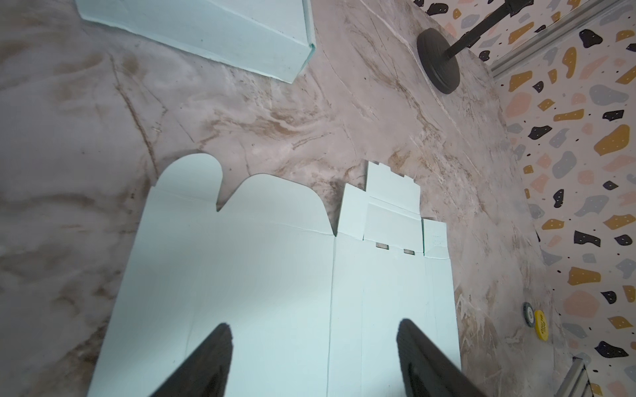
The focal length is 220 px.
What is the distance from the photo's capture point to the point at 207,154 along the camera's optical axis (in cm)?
16.3

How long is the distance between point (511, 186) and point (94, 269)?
0.700 metres

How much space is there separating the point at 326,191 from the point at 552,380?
57.2cm

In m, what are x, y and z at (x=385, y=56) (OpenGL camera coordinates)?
(0.105, 0.209, -0.328)

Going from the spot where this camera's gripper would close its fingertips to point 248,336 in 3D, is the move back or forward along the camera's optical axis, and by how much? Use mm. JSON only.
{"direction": "forward", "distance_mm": 59}

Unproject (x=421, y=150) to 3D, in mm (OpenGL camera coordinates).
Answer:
(157, 80, -327)

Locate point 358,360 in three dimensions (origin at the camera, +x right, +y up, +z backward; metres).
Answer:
(0.039, -0.124, -0.196)

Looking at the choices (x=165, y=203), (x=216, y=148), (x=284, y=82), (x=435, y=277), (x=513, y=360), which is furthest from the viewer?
(x=513, y=360)

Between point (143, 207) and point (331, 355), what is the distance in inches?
6.70

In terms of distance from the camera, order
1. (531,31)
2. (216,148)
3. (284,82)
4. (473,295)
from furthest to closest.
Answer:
(531,31) → (473,295) → (284,82) → (216,148)

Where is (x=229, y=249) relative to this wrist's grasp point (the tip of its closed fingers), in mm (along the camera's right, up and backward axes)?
(-59, 24, -63)

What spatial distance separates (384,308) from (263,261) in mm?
134

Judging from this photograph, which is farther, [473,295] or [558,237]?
[558,237]

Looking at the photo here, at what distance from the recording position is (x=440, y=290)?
28.1 centimetres

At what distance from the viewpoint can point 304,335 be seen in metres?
0.174

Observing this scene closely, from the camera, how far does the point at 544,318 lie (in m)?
0.438

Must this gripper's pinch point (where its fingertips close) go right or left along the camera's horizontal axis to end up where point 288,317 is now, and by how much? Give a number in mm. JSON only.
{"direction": "left", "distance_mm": 19}

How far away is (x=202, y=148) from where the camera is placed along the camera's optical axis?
0.162 meters

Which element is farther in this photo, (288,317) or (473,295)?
(473,295)

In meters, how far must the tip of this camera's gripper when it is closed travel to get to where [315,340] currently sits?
0.097

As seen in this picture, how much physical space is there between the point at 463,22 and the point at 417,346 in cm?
69.6

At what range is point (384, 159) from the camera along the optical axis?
0.901 feet

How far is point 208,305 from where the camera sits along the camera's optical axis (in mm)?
144

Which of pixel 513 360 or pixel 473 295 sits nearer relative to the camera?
pixel 473 295

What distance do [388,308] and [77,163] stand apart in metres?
0.261

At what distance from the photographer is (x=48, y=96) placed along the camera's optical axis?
0.406 feet

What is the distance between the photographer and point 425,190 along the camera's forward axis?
31.1cm
